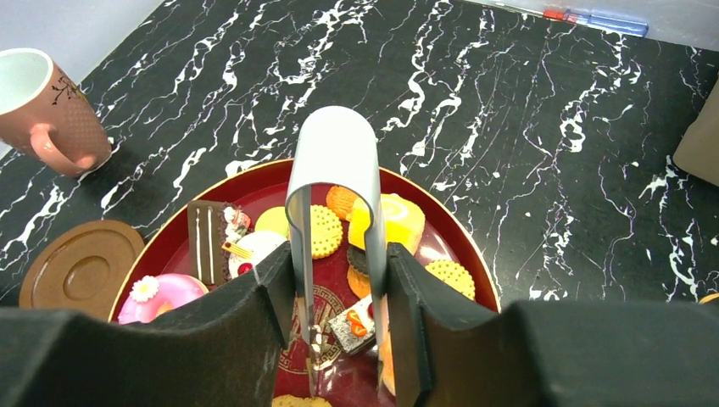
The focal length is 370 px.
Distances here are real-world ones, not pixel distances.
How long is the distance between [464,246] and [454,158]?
106 millimetres

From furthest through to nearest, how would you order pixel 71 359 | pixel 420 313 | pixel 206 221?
pixel 206 221
pixel 420 313
pixel 71 359

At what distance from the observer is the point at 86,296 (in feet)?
1.026

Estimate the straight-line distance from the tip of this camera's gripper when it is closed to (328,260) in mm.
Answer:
174

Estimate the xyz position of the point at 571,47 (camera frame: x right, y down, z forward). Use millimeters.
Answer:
(254, -192, 436)

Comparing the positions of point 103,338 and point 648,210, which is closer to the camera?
point 103,338

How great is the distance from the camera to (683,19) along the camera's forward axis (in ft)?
1.393

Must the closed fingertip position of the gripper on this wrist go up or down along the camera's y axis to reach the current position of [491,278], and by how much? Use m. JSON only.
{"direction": "down", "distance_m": 0.037}

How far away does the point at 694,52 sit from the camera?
0.422m

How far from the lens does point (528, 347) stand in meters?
0.037

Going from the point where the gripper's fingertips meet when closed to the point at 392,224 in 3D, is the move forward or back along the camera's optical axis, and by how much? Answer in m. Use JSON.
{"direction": "forward", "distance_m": 0.129}

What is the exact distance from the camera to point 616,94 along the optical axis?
0.397 m

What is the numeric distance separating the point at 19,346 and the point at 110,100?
50.2cm

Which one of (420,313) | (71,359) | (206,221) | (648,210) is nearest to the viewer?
(71,359)

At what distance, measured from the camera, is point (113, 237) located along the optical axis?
33.5 centimetres

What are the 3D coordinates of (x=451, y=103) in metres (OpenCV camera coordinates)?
(0.100, -0.115, 0.404)

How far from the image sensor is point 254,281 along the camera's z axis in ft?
0.327

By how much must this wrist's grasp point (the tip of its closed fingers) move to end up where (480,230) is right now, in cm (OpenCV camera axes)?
(11.6, 0.3, 18.2)

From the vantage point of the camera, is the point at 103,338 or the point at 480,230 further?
the point at 480,230

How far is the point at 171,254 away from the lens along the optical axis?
1.077ft

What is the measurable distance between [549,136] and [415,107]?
0.142 meters

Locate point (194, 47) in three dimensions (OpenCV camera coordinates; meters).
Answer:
(-0.214, -0.207, 0.471)

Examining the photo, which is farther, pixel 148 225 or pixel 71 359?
pixel 148 225

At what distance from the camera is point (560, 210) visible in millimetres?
336

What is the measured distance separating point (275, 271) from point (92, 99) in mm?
462

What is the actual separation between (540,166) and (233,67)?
368 millimetres

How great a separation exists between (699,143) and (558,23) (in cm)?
23.0
